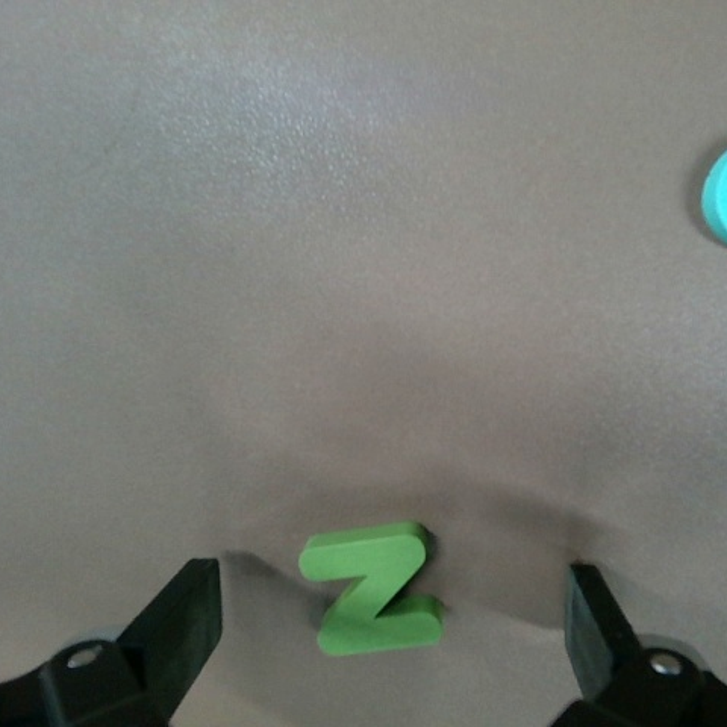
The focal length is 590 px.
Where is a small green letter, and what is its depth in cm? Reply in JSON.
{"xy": [383, 556], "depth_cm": 14.2}
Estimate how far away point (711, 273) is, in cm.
13.3
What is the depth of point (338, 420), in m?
0.146
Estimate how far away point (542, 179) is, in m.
0.132
